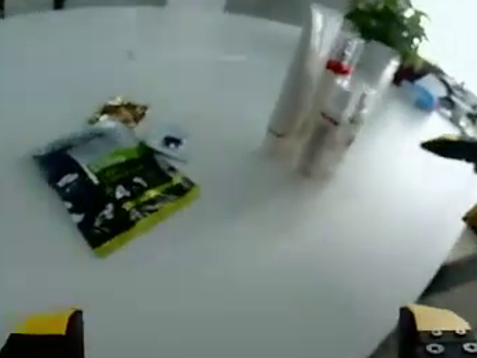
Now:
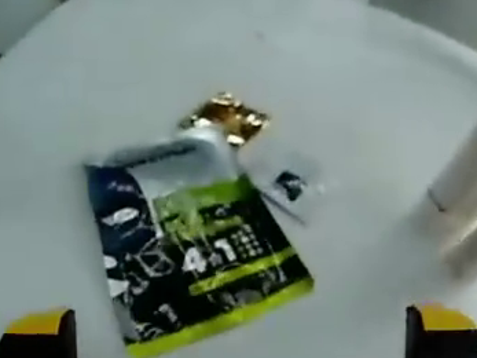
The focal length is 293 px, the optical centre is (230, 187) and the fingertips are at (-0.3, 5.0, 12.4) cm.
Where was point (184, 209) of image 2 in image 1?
[108, 166]
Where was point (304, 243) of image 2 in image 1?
[189, 171]
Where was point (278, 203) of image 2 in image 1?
[166, 154]
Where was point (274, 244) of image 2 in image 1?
[170, 174]
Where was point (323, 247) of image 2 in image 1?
[202, 172]
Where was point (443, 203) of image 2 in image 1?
[277, 130]
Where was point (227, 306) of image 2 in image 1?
[150, 211]
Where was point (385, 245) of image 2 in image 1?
[248, 166]
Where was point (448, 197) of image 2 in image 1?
[280, 126]
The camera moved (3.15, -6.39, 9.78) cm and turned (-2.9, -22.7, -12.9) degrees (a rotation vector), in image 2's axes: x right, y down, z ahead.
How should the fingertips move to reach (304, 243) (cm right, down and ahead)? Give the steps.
Same point in image 1: (189, 171)
Lens distortion: small
Corrected for the turn = (189, 171) rotated by (2.9, 22.7, 12.9) degrees = (313, 160)
Shift in y = 160 - 243 = -83 px
Pixels from centre = 160 - 187 = -27 px
Depth = (focal length * move down - pixels from centre * move ahead) / shift = (293 * (-6.39) - (-27) * 9.78) / (-83) = (-1872.27 - (-264.06)) / (-83) = -1608.21 / (-83) = 19.4 cm
Right of the camera ≈ 5.1 cm
Down from the camera ≈ 3.8 cm
From the fingertips = (right, down, depth) - fingertips = (5.1, 3.8, 19.4) - (-0.3, 5.0, 12.4) = (5.4, -1.2, 7.0) cm
Between the fingers? no
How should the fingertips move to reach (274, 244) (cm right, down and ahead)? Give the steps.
Same point in image 1: (170, 174)
Lens distortion: small
Corrected for the turn = (170, 174) rotated by (2.9, 22.7, 12.9) degrees = (293, 159)
Shift in y = 159 - 244 = -85 px
Pixels from centre = 159 - 187 = -28 px
Depth = (focal length * move down - pixels from centre * move ahead) / shift = (293 * (-6.39) - (-28) * 9.78) / (-85) = (-1872.27 - (-273.84)) / (-85) = -1598.43 / (-85) = 18.8 cm
Right of the camera = (x - centre x) * depth / focal length = (274 - 230) * 18.8 / 293 = 2.8 cm
Down from the camera = (y - centre y) * depth / focal length = (244 - 187) * 18.8 / 293 = 3.7 cm
From the fingertips = (right, down, depth) - fingertips = (2.8, 3.7, 18.8) - (-0.3, 5.0, 12.4) = (3.1, -1.3, 6.4) cm
Between the fingers? no
